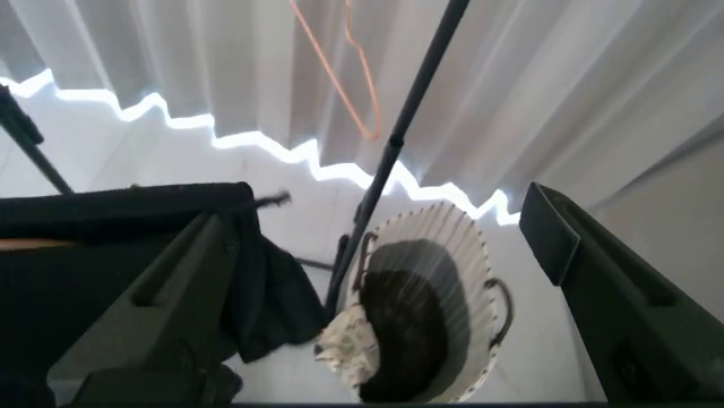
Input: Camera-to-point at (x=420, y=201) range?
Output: 137 cm
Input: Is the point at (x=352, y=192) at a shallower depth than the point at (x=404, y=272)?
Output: nope
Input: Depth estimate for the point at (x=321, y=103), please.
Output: 117 cm
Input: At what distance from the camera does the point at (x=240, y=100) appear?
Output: 121 cm
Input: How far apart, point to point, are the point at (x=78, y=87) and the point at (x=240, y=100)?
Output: 60 cm
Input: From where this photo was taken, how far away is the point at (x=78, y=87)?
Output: 127 cm
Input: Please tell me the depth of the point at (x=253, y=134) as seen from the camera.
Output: 131 cm
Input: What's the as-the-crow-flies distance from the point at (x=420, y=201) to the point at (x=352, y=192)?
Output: 26 cm
